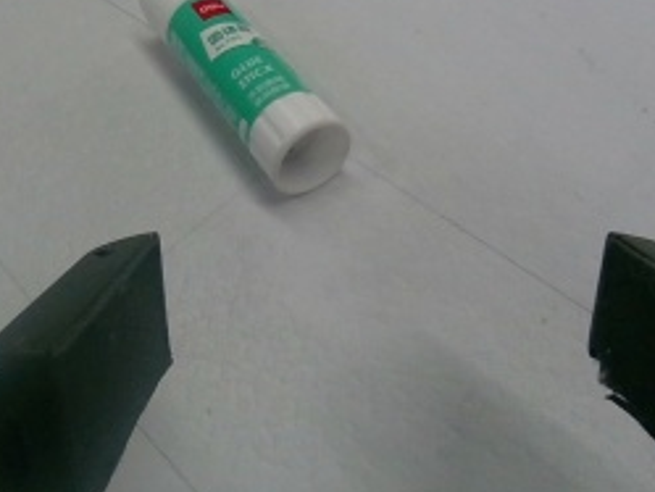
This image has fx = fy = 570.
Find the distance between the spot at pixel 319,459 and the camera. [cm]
12.9 cm.
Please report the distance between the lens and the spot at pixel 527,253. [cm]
15.5 cm.
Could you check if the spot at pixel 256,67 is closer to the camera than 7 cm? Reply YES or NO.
NO.
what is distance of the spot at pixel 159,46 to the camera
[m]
0.209 m.
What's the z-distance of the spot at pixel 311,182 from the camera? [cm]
16.6 cm.
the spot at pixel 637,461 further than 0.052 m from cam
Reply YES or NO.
YES.
